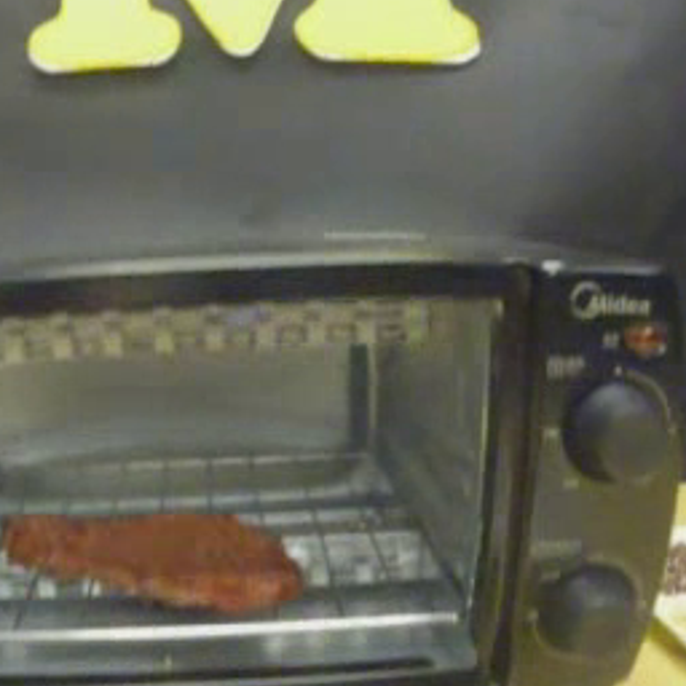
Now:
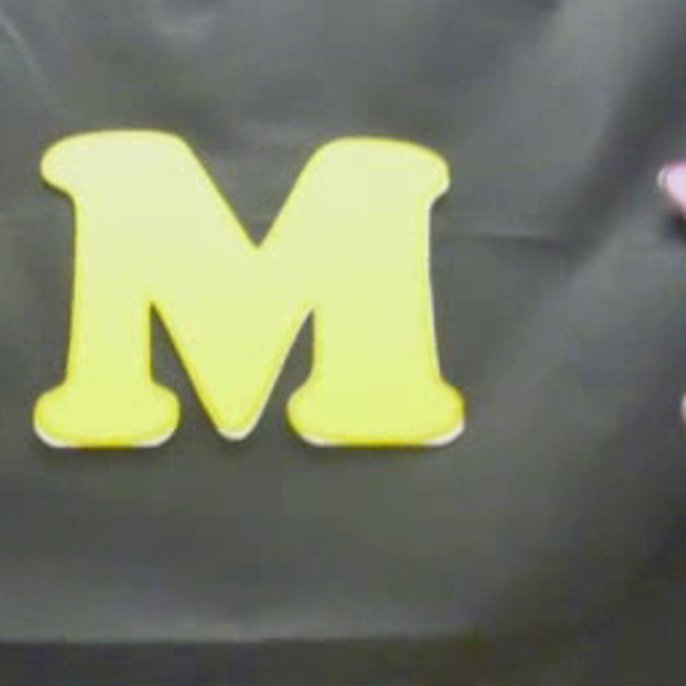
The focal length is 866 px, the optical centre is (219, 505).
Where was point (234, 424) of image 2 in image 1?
[239, 42]
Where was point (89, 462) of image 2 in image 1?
[88, 85]
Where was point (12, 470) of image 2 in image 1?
[5, 103]
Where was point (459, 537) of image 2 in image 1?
[484, 149]
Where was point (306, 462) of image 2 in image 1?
[317, 79]
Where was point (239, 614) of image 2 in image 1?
[255, 220]
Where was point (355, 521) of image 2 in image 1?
[371, 135]
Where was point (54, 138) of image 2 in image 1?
out of view
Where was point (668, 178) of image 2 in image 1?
out of view
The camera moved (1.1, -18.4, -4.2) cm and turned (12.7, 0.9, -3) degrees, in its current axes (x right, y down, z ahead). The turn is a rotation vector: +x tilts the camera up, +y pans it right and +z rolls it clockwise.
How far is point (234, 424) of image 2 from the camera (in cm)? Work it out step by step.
In image 1: (239, 42)
Lens distortion: too large to triangulate
Estimated depth ≈ 66.8 cm
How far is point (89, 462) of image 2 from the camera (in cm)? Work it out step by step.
In image 1: (88, 85)
Lens distortion: too large to triangulate
Estimated depth ≈ 66.1 cm
